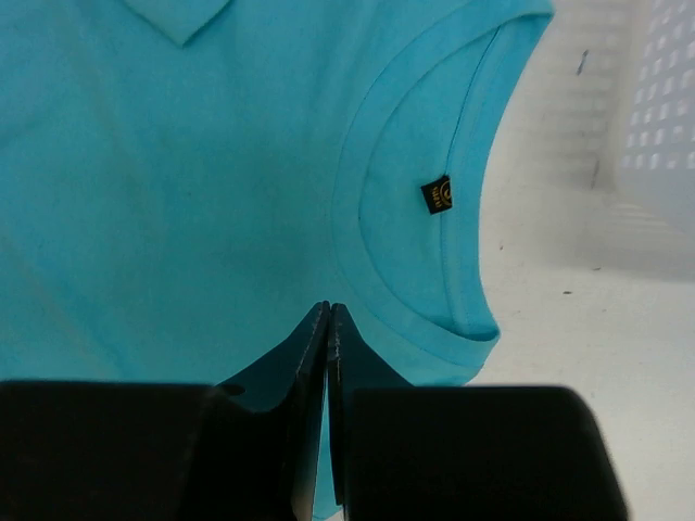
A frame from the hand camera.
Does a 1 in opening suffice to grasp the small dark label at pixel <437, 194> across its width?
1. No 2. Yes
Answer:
2
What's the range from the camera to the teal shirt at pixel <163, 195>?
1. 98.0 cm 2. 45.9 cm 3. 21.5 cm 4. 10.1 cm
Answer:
3
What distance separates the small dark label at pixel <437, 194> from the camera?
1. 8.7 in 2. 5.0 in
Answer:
1
